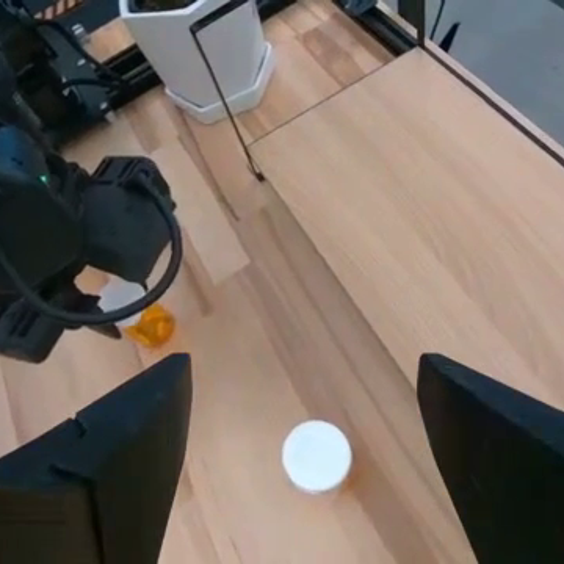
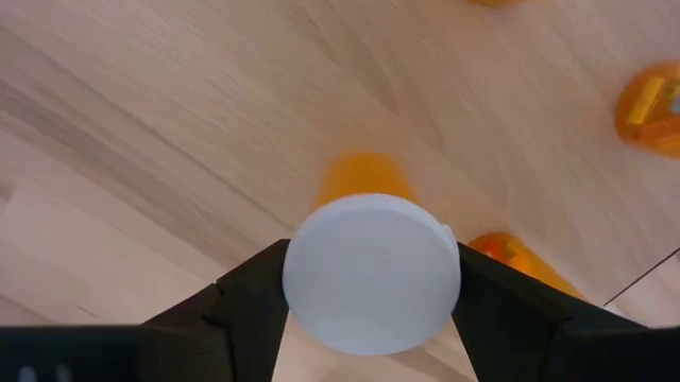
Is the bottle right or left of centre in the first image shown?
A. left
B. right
A
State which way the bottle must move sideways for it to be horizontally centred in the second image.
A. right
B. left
B
